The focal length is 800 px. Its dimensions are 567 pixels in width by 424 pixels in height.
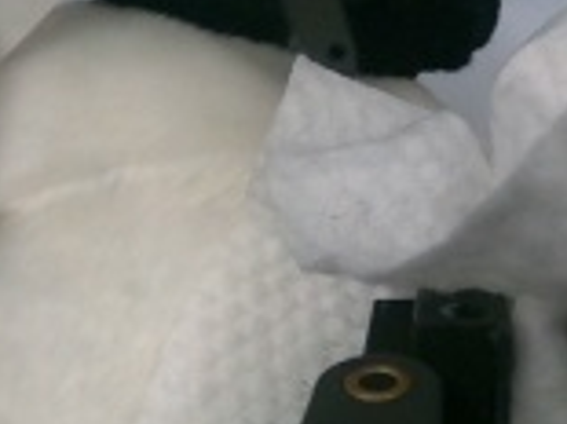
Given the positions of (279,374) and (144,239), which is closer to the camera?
(279,374)

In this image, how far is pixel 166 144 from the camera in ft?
0.435

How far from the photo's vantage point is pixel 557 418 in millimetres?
80

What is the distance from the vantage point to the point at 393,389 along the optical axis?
0.232 feet

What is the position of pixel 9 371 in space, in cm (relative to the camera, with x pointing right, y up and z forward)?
(-3.7, -2.2, 12.0)

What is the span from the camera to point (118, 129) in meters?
0.134

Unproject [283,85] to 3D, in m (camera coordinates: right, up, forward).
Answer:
(0.001, 0.021, 0.138)

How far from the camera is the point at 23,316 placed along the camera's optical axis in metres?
0.123

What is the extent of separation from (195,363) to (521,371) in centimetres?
4.5

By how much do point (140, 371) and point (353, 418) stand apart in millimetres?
56

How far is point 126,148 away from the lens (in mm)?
133

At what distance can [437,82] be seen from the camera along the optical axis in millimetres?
371

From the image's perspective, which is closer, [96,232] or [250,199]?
[250,199]

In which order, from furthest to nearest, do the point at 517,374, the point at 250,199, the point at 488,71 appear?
the point at 488,71
the point at 250,199
the point at 517,374

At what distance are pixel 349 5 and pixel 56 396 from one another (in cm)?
7.4

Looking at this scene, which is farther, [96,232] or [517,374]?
[96,232]

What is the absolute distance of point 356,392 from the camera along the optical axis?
0.071 meters

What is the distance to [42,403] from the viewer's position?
117mm

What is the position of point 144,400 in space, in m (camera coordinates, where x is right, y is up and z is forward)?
(-0.018, -0.026, 0.115)

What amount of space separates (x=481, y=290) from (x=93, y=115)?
0.076m

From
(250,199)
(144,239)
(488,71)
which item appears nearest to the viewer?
(250,199)
